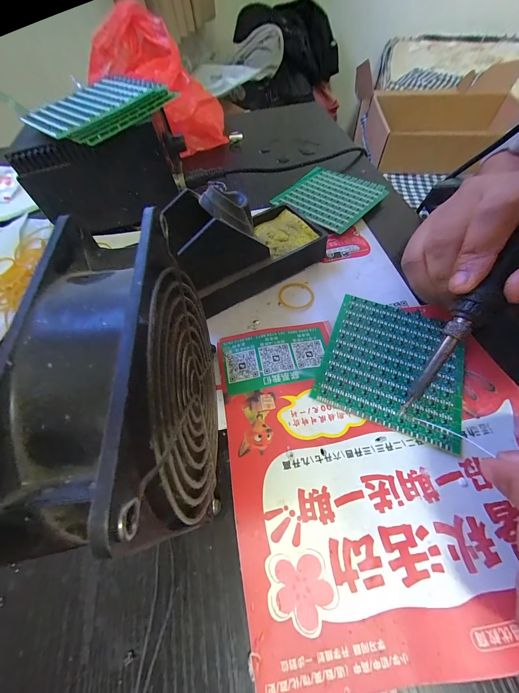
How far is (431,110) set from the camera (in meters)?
0.718

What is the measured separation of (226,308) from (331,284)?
101 mm

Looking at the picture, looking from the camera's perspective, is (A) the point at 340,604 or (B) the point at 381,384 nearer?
(A) the point at 340,604

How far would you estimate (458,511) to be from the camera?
14.2cm

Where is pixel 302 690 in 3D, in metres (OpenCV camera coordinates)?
(0.019, 0.154, 0.114)

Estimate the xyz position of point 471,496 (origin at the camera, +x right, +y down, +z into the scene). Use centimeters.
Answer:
(12.0, 8.5, 14.7)

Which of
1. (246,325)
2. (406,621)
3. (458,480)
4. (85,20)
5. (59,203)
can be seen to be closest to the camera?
(406,621)

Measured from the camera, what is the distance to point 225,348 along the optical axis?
206 mm

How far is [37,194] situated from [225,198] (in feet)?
0.691

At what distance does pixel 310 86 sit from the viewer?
123.0 cm

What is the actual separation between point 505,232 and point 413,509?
0.517ft

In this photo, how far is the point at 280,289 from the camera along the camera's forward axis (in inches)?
9.53

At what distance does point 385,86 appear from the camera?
96.8 centimetres

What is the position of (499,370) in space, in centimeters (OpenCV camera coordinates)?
(16.9, 1.7, 18.4)

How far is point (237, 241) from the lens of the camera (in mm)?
199

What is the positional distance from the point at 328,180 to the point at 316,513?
1.146 ft

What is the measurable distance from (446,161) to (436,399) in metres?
0.872

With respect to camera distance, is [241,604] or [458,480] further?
[458,480]

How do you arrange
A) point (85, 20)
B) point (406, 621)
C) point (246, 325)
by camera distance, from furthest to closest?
point (85, 20) → point (246, 325) → point (406, 621)

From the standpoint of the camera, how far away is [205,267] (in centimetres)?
19.9

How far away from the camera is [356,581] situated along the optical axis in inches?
5.21

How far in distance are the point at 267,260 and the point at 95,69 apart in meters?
0.505

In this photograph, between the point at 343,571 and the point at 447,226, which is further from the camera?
the point at 447,226
